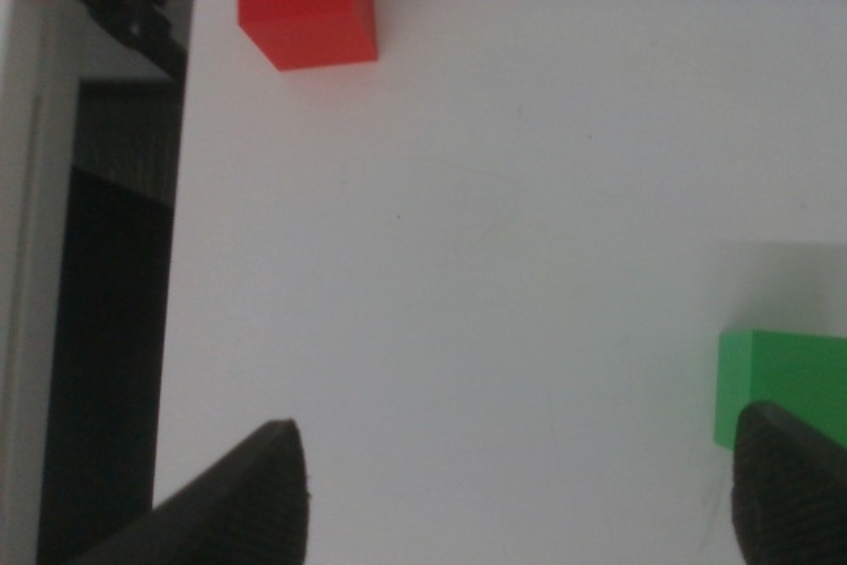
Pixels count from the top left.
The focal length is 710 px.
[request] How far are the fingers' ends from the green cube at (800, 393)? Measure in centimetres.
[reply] 19.7
